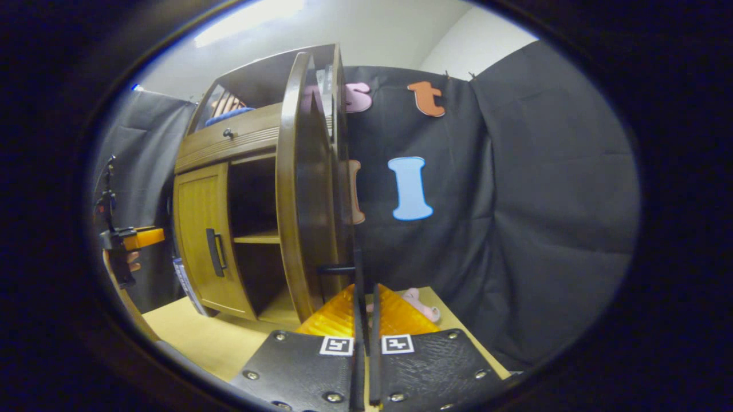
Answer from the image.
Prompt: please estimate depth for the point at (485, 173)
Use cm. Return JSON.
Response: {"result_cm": 76.2}

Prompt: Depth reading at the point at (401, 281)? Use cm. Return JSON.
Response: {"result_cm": 76.9}

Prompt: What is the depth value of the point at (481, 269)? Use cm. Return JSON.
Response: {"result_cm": 79.6}

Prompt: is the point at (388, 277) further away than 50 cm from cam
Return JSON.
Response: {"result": true}

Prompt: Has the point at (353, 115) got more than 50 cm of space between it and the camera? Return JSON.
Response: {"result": true}

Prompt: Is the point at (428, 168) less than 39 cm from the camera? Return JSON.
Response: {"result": false}

